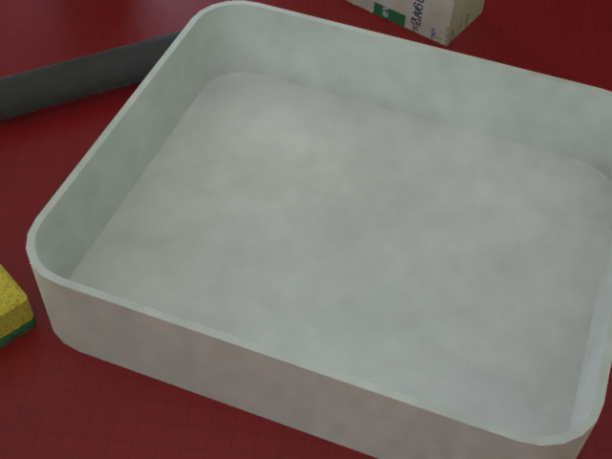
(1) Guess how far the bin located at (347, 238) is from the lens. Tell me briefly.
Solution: Maybe 50.0 centimetres.
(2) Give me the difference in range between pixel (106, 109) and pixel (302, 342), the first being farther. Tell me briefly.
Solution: Close to 11.6 centimetres.
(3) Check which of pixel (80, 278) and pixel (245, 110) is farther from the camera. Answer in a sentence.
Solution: The farther one is pixel (245, 110).
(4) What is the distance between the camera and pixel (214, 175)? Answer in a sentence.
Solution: The depth is 53.0 centimetres.
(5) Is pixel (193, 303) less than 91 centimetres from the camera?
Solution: Yep.
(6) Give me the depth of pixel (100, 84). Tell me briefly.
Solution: Depth: 56.5 centimetres.
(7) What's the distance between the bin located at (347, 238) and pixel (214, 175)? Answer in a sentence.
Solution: That's roughly 9.2 centimetres.
